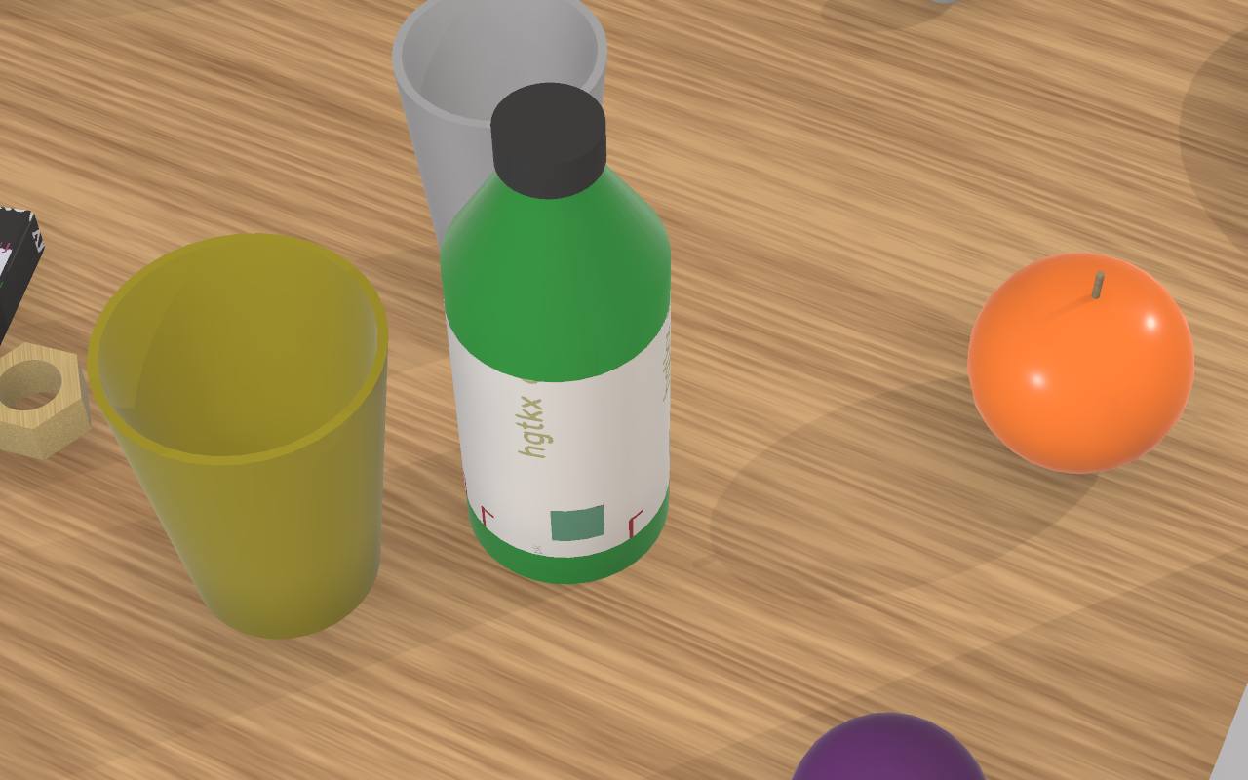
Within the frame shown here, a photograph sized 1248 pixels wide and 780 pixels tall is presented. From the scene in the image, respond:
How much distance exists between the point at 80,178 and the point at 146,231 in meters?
0.037

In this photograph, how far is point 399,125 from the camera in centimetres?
82.3

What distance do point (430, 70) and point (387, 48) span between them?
13.5cm

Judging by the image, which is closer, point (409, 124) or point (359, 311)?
point (359, 311)

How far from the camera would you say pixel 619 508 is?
674 millimetres

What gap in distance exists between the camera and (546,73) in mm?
732

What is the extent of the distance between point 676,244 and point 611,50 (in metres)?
0.101

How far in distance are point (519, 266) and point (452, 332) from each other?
41 mm

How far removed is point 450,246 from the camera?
0.620 m

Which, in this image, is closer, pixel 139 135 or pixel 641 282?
pixel 641 282

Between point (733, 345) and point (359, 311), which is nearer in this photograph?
point (359, 311)

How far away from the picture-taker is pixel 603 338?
609mm

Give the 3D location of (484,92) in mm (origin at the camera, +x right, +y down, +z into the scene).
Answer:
(-46, -98, 740)

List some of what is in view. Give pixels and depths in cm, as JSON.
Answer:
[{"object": "bottle", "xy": [560, 346], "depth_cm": 60.7}]

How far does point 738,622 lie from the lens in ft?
2.261

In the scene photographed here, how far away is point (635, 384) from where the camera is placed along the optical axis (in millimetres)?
634

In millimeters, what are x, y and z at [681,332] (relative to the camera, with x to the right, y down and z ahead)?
(19, -19, 761)

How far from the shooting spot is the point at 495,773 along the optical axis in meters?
0.658
